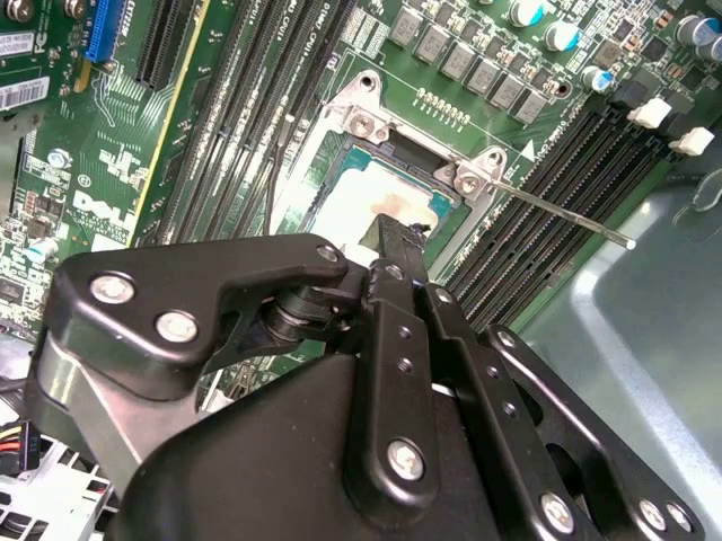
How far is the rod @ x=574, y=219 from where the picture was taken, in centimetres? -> I'd say 12.5cm.
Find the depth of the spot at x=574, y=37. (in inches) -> About 5.6in from the camera.
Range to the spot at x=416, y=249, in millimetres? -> 152mm, roughly.
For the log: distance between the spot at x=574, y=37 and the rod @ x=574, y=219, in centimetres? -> About 6.3cm, straight-line.
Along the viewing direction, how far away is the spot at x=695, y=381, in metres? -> About 0.135m from the camera.
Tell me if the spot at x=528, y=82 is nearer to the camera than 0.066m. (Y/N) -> N
